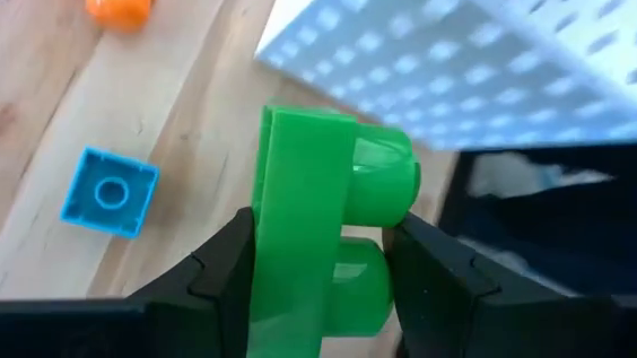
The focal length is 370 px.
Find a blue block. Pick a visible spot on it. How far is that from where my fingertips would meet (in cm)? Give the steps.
Where the fingertips would meet: pixel (322, 222), depth ≈ 11.0 cm
Blue block: pixel (113, 182), depth ≈ 15.6 cm
Forward = object depth - fingertip depth = 15.6 - 11.0 = 4.6 cm
Right of the fingertips ≈ -8.5 cm
Down from the fingertips ≈ -0.9 cm
Straight-line distance = √(forward² + right² + down²) = √(4.6² + (-8.5)² + (-0.9)²) = 9.7 cm
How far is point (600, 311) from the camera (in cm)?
4.0
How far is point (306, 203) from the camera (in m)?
0.078
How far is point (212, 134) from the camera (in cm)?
19.3
